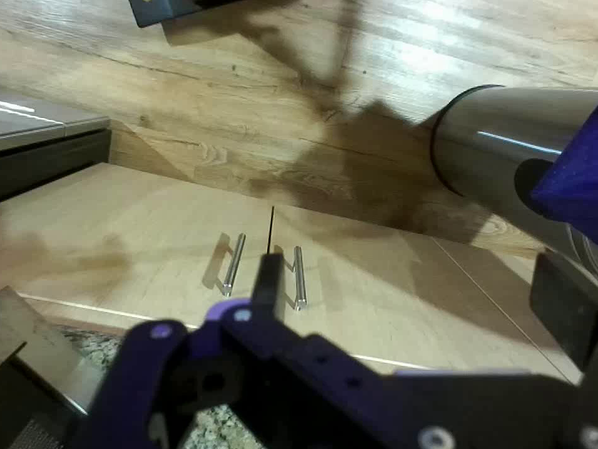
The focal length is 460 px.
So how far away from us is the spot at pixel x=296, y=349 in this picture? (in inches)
Looks like 3.8 inches.

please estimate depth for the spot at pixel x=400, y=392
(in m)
Estimated at 0.083 meters.

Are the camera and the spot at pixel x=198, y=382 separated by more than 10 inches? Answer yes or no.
no

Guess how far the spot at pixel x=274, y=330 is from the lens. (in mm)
The depth is 110 millimeters.

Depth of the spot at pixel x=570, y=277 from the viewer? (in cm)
About 13.5 centimeters from the camera.

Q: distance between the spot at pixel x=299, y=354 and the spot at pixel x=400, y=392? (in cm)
Just about 2.1 centimeters.

